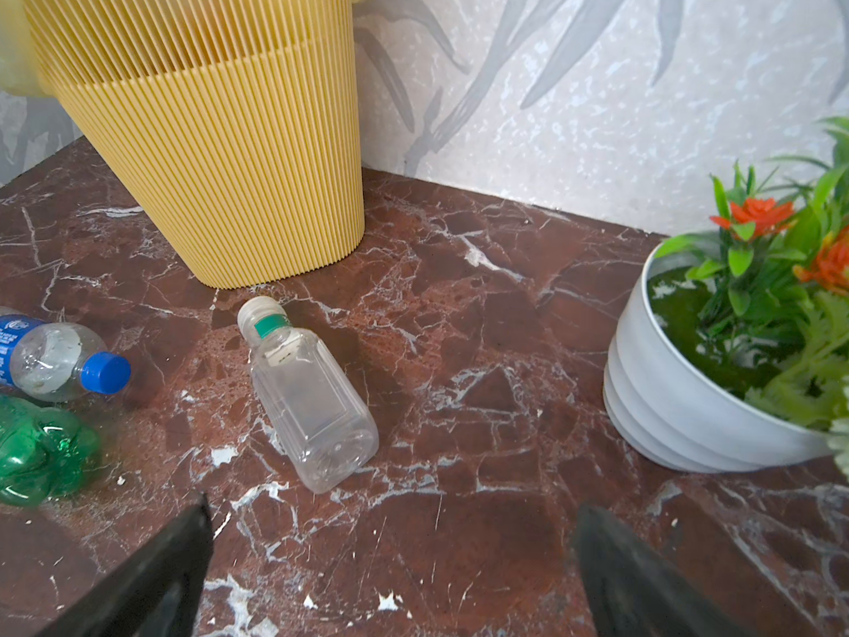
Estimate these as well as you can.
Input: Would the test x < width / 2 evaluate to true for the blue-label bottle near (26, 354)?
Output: yes
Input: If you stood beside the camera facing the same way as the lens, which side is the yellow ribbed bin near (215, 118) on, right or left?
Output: left
